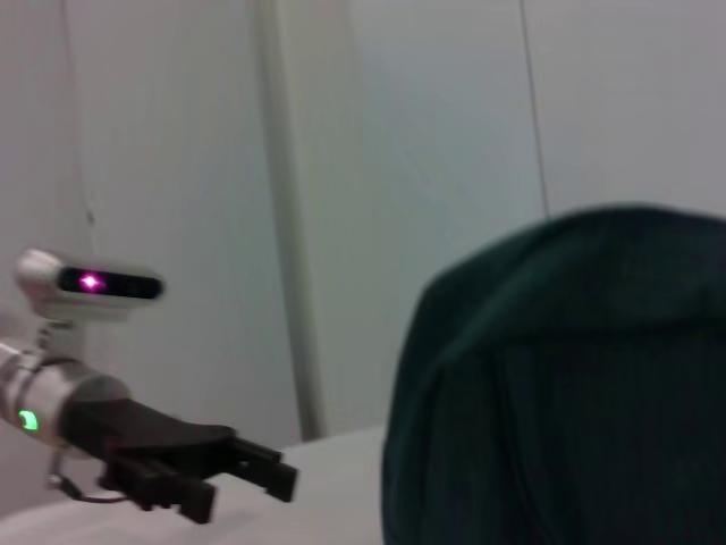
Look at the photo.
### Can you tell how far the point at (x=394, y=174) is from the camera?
0.96m

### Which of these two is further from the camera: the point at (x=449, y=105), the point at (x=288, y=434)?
the point at (x=288, y=434)

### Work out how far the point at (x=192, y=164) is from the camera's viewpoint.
1.33m

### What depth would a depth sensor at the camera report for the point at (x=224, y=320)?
1.36m

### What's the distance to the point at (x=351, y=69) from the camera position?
1.04m

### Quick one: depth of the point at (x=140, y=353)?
1.34m

